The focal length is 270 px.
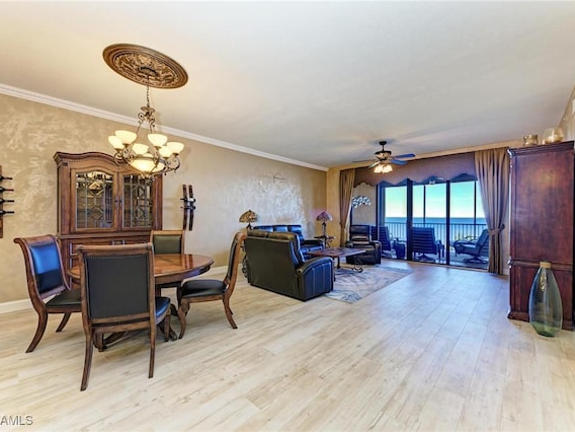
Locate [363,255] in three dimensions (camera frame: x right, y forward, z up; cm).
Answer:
(191, 669, -97)

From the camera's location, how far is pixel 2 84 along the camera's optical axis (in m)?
3.37

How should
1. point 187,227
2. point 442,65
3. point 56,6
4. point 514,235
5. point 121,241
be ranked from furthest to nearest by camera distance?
point 187,227 → point 121,241 → point 514,235 → point 442,65 → point 56,6

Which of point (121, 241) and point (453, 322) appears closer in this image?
point (453, 322)

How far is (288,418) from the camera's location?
1715 millimetres

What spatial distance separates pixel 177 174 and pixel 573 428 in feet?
18.4

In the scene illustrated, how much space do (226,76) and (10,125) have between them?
2.99 meters

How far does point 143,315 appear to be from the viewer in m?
2.19

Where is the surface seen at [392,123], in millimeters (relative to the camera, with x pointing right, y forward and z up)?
(1813, 4632, 1601)

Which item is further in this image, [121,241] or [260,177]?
[260,177]

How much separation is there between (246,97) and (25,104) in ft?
9.80

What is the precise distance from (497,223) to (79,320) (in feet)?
25.1

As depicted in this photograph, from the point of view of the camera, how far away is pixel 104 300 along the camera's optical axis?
6.81ft

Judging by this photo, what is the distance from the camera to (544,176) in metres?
3.15

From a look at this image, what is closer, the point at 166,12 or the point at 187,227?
the point at 166,12

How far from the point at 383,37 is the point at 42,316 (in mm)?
4023

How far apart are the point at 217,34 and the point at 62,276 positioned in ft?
9.64

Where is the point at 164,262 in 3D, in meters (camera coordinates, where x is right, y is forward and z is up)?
(-1.36, 2.96, -0.51)

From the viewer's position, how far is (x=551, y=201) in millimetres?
3118

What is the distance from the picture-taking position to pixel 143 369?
224 centimetres

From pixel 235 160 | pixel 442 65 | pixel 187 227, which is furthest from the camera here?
pixel 235 160

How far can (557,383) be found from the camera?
6.72 ft

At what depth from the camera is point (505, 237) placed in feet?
19.2
